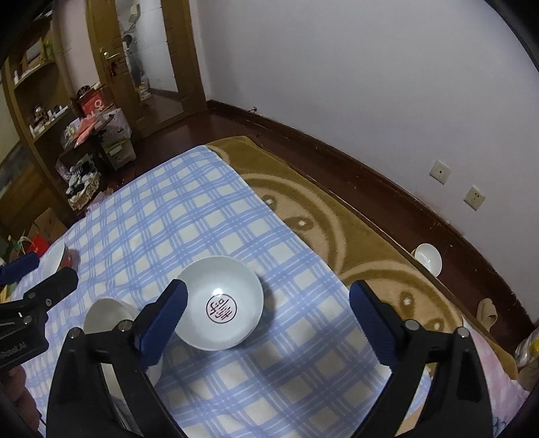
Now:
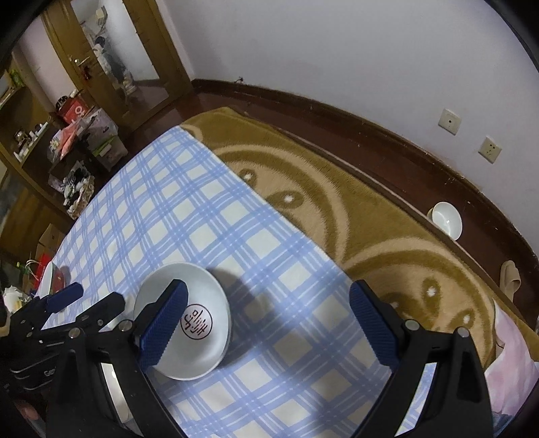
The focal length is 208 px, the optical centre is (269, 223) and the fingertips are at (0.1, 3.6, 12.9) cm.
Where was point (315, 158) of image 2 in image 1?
[324, 195]
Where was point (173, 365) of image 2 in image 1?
[201, 340]
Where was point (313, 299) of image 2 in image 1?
[317, 296]
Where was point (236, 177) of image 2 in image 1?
[260, 200]
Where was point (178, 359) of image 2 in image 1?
[204, 337]
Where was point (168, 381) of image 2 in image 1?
[188, 359]
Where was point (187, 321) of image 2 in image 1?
[213, 308]
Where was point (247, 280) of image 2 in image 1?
[267, 279]
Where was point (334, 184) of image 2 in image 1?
[337, 216]
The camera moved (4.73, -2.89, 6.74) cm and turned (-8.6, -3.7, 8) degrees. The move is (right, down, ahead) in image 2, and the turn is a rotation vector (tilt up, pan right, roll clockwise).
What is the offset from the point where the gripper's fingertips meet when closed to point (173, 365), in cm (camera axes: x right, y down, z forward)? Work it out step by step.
Same point in image 1: (201, 340)
Lens distortion: too large to triangulate
Estimated depth ≈ 15.2 cm
Right of the camera ≈ -9.3 cm
Down from the camera ≈ 13.8 cm
From the fingertips = (right, down, depth) - fingertips = (-9.3, 13.8, 15.2) - (0.1, 3.6, 12.9) = (-9.4, 10.2, 2.3) cm
Between the fingers? no
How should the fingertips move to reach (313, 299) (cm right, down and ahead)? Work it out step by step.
Same point in image 1: (317, 296)
Lens distortion: small
Corrected for the turn = (317, 296) rotated by (8.6, 3.7, -8) degrees = (337, 255)
Disparity in y = 255 - 299 = -44 px
Pixels from centre = 255 - 223 = 32 px
Depth = (focal length * move down - pixels from centre * move ahead) / disparity = (208 * (-2.89) - 32 * 6.74) / (-44) = (-601.12 - 215.68) / (-44) = -816.8 / (-44) = 18.6 cm
Right of the camera ≈ 4.2 cm
Down from the camera ≈ 7.2 cm
From the fingertips = (right, down, depth) - fingertips = (4.2, 7.2, 18.6) - (0.1, 3.6, 12.9) = (4.1, 3.6, 5.7) cm
Between the fingers? no
